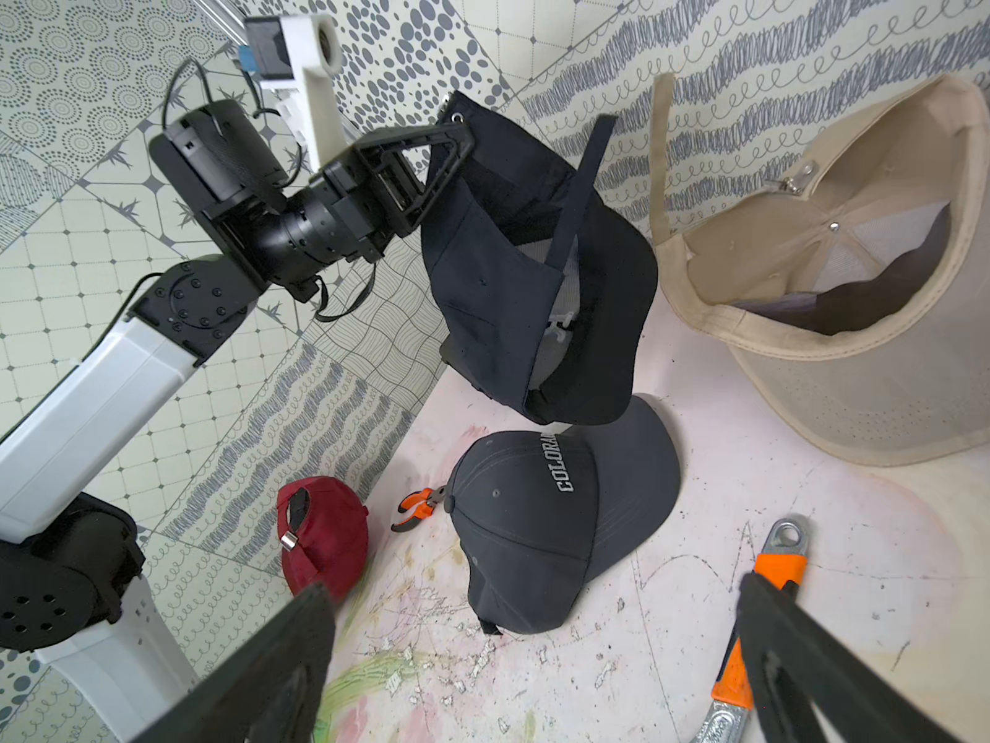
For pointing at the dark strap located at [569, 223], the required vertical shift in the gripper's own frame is up.
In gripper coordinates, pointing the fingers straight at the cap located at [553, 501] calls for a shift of 1.9 centimetres to the right and 18.2 centimetres down.
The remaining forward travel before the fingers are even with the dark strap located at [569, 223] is 22.0 centimetres.
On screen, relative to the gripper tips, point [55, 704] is lower.
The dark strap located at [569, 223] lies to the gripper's right.
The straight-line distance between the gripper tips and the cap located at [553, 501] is 28.6 centimetres.
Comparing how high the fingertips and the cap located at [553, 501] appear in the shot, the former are lower.
